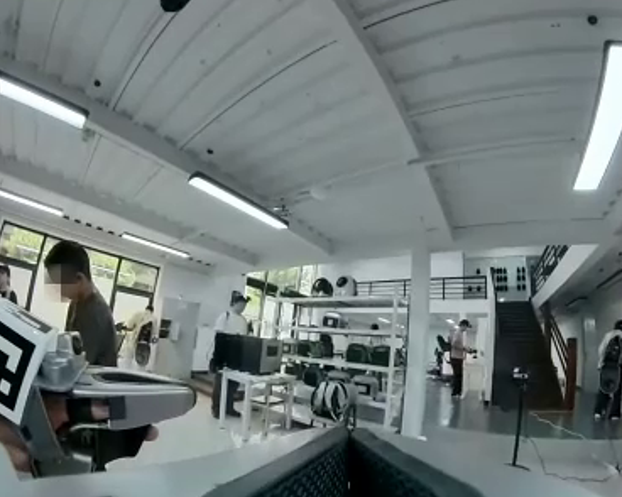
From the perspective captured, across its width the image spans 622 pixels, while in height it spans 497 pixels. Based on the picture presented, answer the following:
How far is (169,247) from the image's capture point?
15.991ft

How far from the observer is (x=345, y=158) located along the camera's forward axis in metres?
2.416

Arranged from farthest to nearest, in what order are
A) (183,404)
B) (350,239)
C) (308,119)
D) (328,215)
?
(350,239) → (328,215) → (308,119) → (183,404)

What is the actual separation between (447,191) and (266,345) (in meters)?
2.782

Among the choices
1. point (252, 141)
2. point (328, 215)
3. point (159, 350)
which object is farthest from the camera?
point (159, 350)

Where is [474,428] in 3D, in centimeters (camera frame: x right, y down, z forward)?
(194.8, 211.8, 219.2)

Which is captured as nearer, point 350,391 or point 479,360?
point 350,391

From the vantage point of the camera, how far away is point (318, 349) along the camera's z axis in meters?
3.475

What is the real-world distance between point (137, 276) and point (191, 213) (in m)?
2.693

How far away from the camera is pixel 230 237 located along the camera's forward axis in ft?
15.603

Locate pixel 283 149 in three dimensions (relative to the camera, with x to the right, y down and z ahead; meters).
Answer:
(-0.270, -0.933, 2.440)

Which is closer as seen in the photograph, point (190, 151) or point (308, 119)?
point (308, 119)

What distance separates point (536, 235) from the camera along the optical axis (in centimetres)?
247.0

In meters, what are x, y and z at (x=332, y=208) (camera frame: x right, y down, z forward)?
(0.264, -0.513, 3.320)

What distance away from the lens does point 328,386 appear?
7.857 feet

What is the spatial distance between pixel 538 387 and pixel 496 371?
3.167 feet

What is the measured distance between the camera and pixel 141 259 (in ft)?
17.445

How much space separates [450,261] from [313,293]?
11.040 feet

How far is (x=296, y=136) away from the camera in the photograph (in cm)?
224.8

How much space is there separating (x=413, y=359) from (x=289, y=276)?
3340mm

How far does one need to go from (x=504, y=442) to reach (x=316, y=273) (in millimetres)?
4430

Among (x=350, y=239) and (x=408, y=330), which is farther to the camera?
(x=350, y=239)

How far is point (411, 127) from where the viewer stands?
1820mm
